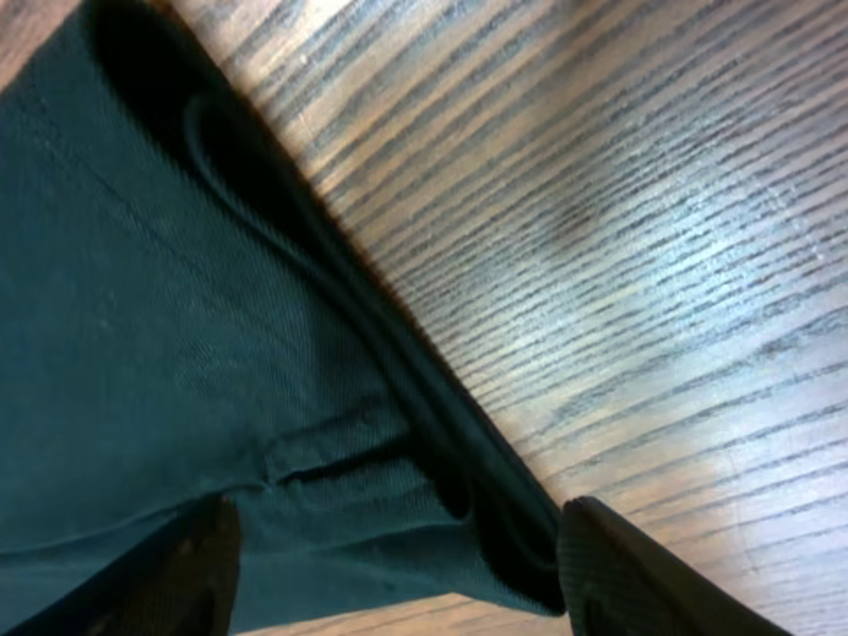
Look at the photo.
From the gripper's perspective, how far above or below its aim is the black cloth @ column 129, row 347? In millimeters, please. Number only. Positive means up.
5
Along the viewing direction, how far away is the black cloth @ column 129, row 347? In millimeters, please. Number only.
142
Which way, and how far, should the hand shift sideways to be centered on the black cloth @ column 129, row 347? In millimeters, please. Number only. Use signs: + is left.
67
